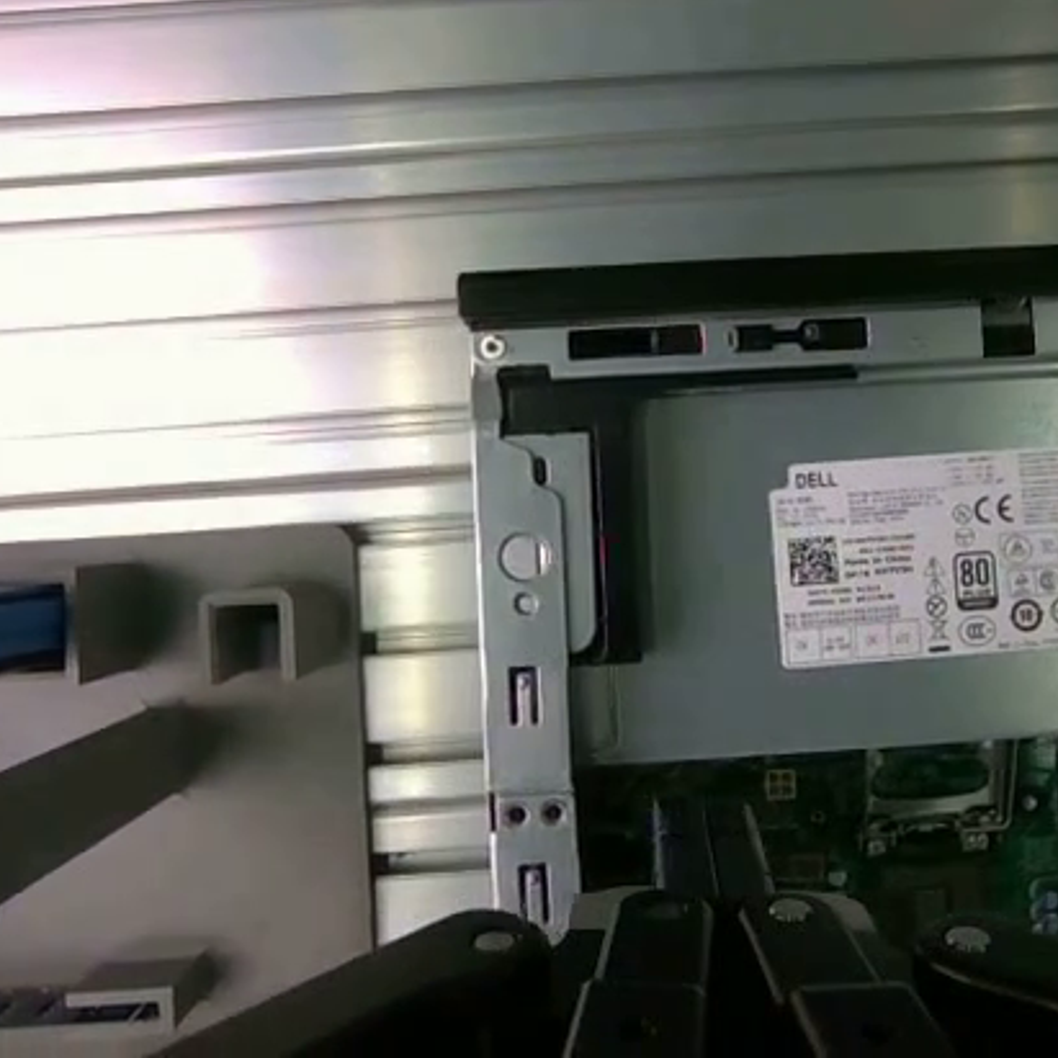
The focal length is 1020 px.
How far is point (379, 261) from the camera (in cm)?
37.4
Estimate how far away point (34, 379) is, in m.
0.370
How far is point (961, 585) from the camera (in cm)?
21.4
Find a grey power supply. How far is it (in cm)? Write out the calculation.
Pixel: (902, 572)
Opposite edges: (872, 379), (897, 742)
Size in the image = √((897 − 872)² + (742 − 379)²) = 364 px
Physical size ≈ 7.6 cm
Distance from the camera = focal length × physical size ÷ size in the image = 1020 × 7.6 ÷ 364 = 21.3 cm
